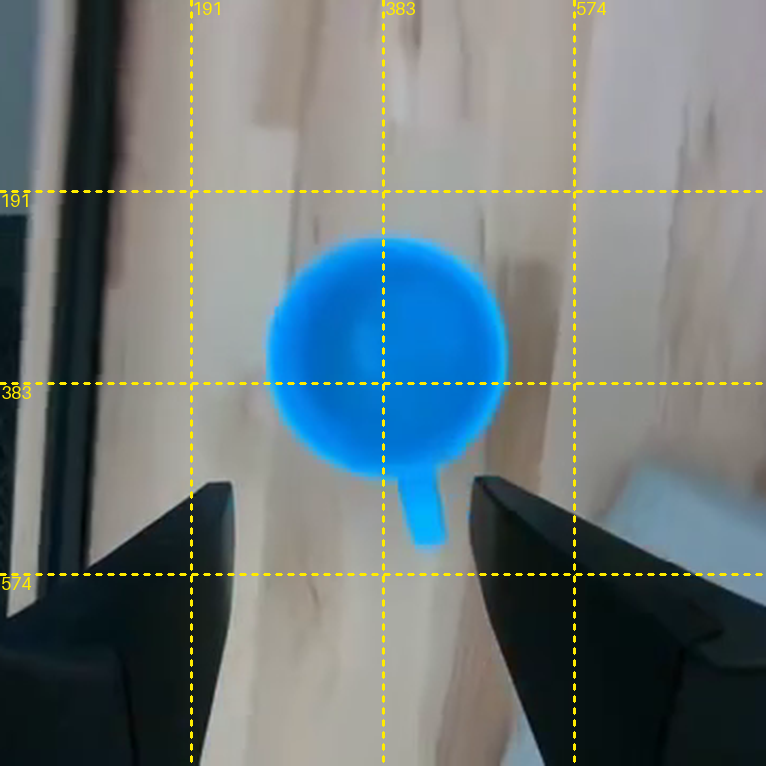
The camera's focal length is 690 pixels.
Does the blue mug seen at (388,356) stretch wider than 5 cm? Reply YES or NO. YES.
